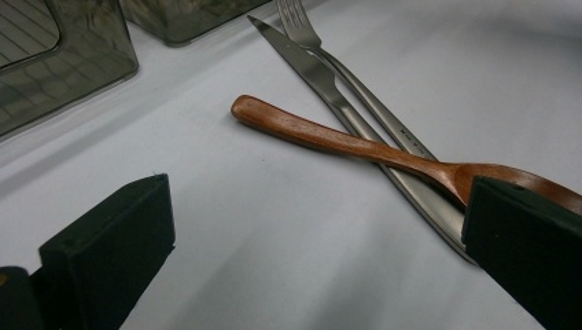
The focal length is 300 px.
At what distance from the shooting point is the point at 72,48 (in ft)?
0.48

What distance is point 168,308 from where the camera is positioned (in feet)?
0.36

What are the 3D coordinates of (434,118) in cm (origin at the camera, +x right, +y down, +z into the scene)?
(9.3, -3.0, 19.2)

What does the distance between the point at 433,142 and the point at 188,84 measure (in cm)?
15.3

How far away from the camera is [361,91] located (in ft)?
0.62

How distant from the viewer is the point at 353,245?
0.434 ft

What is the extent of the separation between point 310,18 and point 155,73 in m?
0.14

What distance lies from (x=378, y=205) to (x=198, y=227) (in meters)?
0.09

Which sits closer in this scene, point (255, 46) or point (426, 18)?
point (255, 46)

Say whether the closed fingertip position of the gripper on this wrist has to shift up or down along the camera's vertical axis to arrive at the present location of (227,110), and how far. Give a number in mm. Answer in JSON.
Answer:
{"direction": "up", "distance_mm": 39}

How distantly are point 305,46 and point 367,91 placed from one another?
0.06 meters

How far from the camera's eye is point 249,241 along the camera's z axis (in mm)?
128

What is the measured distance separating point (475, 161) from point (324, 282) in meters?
0.12

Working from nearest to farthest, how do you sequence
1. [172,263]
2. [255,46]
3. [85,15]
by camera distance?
[172,263] → [85,15] → [255,46]

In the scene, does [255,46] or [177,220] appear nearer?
[177,220]

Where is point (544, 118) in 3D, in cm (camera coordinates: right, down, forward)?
(17.7, -3.2, 20.6)

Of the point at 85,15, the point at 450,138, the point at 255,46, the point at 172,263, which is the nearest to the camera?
the point at 172,263

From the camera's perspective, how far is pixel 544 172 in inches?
6.87

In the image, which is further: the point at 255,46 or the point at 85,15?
the point at 255,46

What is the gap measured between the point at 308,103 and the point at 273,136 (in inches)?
1.43

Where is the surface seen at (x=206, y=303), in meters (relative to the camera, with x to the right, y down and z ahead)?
(-0.032, 0.052, 0.112)

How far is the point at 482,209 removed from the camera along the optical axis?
0.247 feet

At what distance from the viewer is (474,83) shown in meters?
0.22

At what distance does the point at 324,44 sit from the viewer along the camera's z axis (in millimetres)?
230

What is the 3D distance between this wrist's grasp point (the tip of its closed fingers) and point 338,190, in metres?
0.04

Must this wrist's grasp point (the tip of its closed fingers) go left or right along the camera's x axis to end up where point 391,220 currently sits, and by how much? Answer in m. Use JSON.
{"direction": "right", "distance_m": 0.039}

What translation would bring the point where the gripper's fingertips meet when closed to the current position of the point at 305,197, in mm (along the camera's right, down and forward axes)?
(-3, 8, 31)
